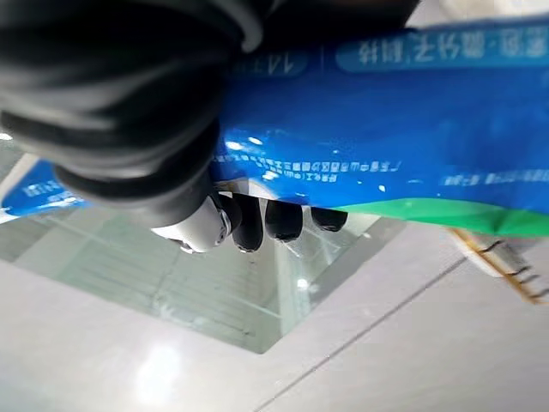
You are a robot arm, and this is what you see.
<question>Not the pixel distance, the real one: how far is point (527, 93) from point (196, 201)? Give it in centimeters. Tell me briefly.</question>
<answer>Roughly 9.6 centimetres.</answer>
<question>What's the straight distance from point (233, 179) over to point (361, 190)? Give it in centimeters. Tell me briefly.</question>
<answer>About 4.9 centimetres.</answer>
<question>How far away from the viewer does point (403, 210) sit? Give it in centimeters. Tell me briefly.</question>
<answer>I'd estimate 8.9 centimetres.</answer>
<question>Tell me how far into the scene point (196, 201) sits, measured from the camera. Give it in centimeters. Tell me briefly.</question>
<answer>It's about 8.7 centimetres away.</answer>
